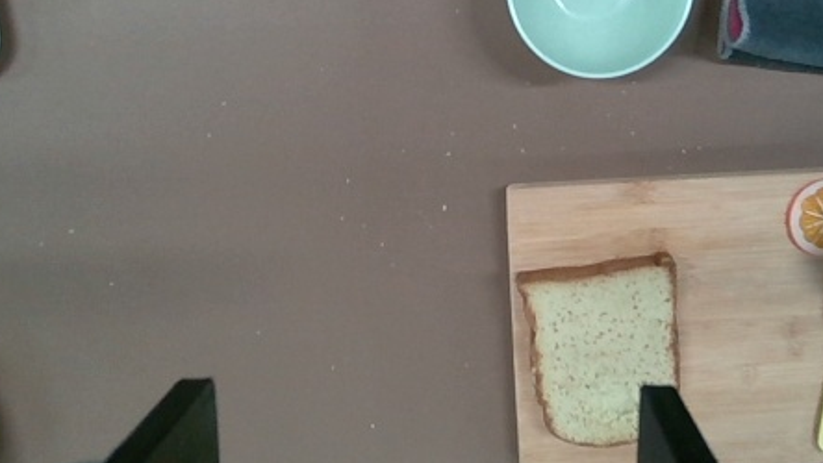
> How far to the side of the end effector does the bread at (603, 354) lie (centimetres)? Round it. Don't use digits.
right ten centimetres
> Tell me how much farther the gripper must advance to line up with the bread at (603, 354). Report lengths in centimetres. Round it. Don't use digits.
thirty-five centimetres
